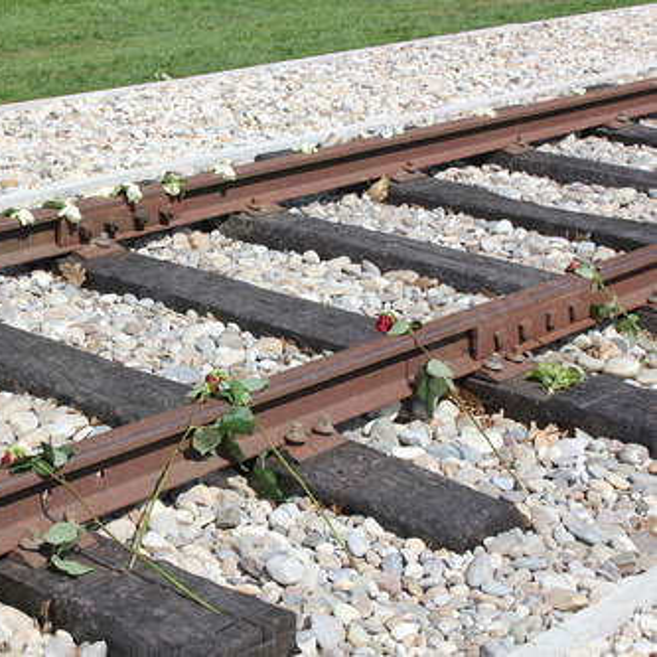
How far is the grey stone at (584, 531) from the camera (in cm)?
428.1
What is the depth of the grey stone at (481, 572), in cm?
405.1
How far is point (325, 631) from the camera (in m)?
3.758
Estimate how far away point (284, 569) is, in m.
4.023
